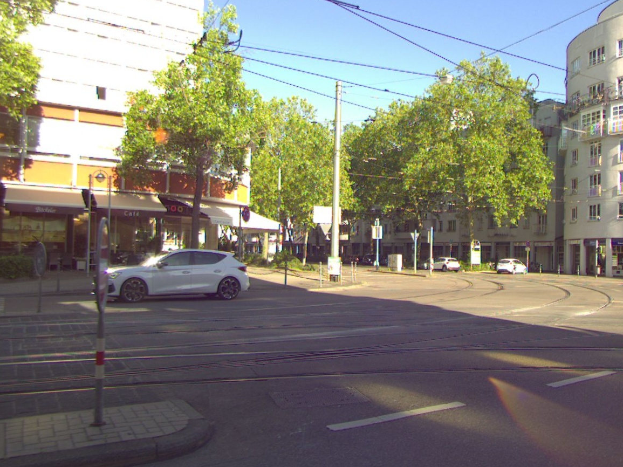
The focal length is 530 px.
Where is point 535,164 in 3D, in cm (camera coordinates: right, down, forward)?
(2175, -639, 5126)

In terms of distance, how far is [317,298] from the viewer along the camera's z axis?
15.3 metres

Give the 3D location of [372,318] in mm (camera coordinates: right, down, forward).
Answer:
(1269, 1703, 11008)

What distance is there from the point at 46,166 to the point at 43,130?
171 cm

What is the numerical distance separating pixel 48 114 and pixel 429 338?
77.7 feet

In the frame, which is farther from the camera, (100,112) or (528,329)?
(100,112)

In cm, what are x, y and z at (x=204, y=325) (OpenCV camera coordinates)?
(-190, 157, 940)

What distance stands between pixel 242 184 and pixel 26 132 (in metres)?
12.1

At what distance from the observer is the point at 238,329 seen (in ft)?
29.7

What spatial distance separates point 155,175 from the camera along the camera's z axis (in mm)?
27997

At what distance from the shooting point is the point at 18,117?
25.1 metres

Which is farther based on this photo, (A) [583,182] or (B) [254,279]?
(A) [583,182]

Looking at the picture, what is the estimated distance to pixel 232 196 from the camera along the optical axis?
104 ft

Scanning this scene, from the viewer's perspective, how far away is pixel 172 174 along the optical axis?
28476 mm

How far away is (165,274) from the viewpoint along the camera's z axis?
47.7ft

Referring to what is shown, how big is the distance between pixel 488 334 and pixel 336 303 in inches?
201

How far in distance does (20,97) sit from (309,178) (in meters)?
19.5

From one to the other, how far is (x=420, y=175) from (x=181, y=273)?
46021 mm

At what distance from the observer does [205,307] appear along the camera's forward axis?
12.3 m

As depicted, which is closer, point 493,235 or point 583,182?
point 583,182

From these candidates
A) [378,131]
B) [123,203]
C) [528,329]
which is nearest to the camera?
[528,329]

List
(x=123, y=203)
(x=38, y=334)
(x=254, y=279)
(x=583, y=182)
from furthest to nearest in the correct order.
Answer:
(x=583, y=182) > (x=123, y=203) > (x=254, y=279) > (x=38, y=334)

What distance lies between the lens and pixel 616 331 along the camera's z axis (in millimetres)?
10014
